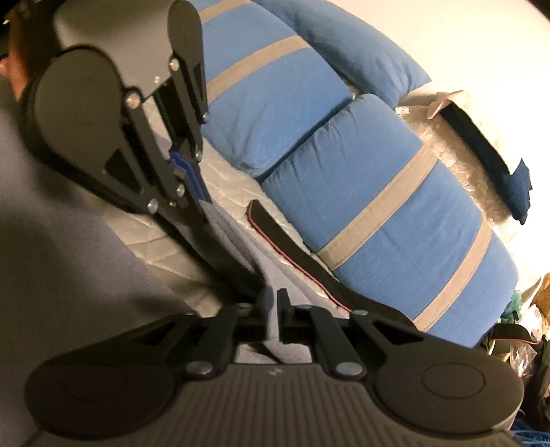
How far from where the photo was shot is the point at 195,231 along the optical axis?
0.615 feet

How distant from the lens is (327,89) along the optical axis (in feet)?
1.568

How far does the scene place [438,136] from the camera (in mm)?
505

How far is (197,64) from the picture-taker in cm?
13.0

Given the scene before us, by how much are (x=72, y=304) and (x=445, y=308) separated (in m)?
0.545

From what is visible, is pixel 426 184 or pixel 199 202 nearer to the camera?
pixel 199 202

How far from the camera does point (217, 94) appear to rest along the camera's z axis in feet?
1.490

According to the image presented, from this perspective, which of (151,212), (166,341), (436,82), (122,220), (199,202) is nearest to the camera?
(166,341)

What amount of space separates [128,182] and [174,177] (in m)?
0.034

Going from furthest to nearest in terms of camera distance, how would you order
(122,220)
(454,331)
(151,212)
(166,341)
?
(454,331), (122,220), (151,212), (166,341)

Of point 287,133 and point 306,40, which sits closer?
point 287,133

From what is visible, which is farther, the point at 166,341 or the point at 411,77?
the point at 411,77

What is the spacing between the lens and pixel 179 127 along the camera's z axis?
141mm

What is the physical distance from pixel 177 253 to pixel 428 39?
3.315ft

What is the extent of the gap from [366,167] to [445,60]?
0.651 meters

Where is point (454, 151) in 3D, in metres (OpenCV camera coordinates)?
(0.452, -0.203, 0.498)

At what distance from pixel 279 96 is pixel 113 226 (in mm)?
409

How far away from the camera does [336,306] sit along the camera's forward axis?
37.0cm

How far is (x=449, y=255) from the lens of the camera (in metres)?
0.404

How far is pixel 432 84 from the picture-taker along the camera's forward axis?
2.015ft

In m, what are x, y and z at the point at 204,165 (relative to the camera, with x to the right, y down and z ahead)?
(-0.102, -0.100, 0.360)

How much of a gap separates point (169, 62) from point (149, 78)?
0.022 m

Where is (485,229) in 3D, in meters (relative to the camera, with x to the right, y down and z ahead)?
(0.458, -0.007, 0.411)
